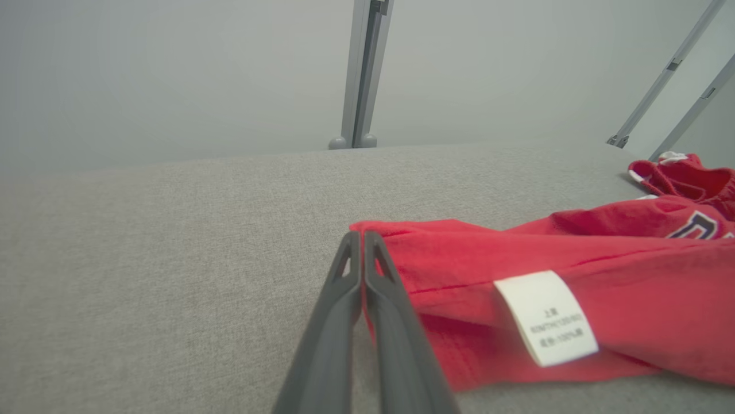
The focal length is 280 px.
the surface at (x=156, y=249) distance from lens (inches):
6.7
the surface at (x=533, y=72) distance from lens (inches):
25.8
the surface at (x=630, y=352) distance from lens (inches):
5.1
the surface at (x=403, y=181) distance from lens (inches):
10.7
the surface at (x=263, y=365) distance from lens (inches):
5.1
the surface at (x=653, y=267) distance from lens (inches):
4.8
